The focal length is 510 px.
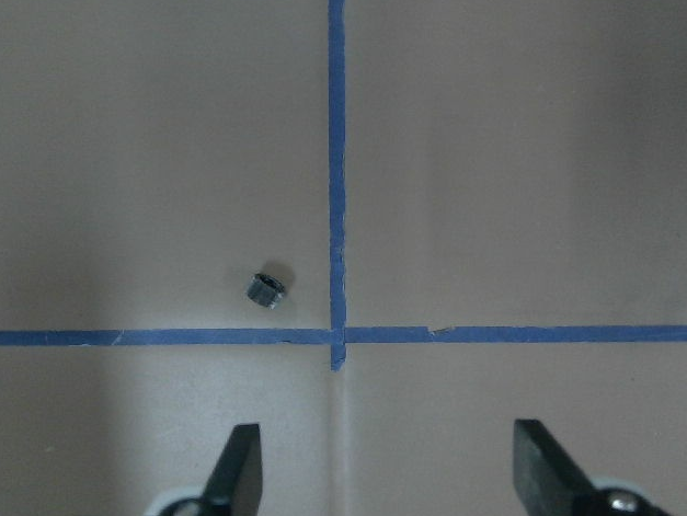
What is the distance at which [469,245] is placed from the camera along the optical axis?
301mm

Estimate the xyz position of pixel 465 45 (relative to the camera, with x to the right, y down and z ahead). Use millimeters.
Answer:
(70, -123, 291)

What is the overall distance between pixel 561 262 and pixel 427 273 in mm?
79

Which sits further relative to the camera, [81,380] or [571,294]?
[81,380]

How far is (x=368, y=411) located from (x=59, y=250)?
217 mm

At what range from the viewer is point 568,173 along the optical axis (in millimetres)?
294

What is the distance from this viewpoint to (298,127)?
0.30 meters

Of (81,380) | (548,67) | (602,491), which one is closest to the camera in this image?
(602,491)

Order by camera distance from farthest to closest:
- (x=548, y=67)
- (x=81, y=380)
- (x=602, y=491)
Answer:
(x=81, y=380) → (x=548, y=67) → (x=602, y=491)

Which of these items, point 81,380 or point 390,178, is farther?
point 81,380

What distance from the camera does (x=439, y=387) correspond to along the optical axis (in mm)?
310

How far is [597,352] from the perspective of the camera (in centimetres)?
30.2

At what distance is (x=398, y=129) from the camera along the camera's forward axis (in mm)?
298

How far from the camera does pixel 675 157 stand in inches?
11.37

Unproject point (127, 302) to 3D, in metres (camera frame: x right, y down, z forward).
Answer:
(-0.134, 0.028, 0.318)

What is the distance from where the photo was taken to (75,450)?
32.9 cm

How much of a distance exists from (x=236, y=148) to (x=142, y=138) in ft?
0.19

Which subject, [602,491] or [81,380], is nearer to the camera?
[602,491]

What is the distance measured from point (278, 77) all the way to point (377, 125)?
6.5 cm

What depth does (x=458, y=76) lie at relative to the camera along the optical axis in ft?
0.96

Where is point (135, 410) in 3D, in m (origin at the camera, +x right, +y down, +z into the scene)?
(-0.132, 0.097, 0.324)

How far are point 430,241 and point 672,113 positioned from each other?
0.16 metres

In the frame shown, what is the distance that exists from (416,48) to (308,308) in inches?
6.56
